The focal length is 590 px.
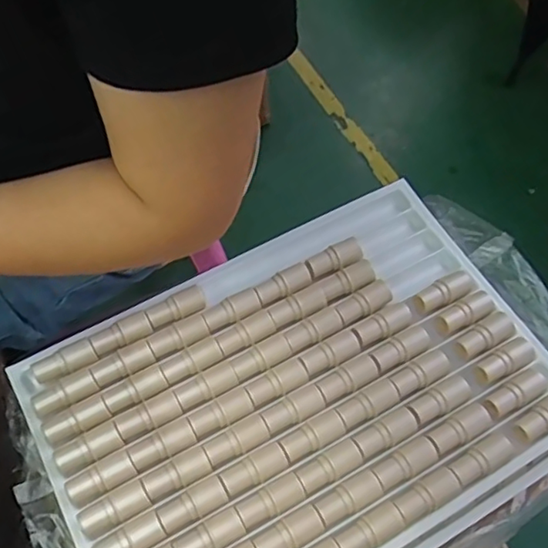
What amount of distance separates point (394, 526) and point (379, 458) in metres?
0.056

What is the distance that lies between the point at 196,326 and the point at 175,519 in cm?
17.6

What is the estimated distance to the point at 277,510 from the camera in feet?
1.538

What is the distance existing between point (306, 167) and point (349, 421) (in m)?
1.021

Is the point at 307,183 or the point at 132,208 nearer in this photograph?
the point at 132,208

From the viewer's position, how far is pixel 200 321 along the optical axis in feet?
1.845

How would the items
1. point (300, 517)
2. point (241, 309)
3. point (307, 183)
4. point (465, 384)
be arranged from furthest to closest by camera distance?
1. point (307, 183)
2. point (241, 309)
3. point (465, 384)
4. point (300, 517)

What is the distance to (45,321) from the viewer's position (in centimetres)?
57.3

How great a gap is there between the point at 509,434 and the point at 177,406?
29.3 centimetres

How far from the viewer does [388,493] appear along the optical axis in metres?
0.477

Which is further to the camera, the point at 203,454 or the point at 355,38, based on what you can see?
the point at 355,38

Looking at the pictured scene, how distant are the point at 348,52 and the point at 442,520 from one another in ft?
4.528

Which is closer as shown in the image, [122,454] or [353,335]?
[122,454]

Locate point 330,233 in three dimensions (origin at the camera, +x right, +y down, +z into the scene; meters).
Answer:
(0.060, -0.043, 0.633)

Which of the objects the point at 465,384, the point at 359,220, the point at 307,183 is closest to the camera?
the point at 465,384

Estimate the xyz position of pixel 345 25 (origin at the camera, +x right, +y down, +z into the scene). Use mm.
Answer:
(190, -651, 1613)

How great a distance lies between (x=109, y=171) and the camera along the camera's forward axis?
15.31 inches

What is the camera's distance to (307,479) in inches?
18.92

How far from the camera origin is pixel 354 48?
160.1 cm

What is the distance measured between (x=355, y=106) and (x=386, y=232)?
1082 millimetres

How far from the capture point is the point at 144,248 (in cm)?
40.7

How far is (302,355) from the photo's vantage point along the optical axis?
0.534 metres

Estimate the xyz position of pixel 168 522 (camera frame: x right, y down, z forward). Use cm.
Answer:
(-8.6, 20.3, 46.4)
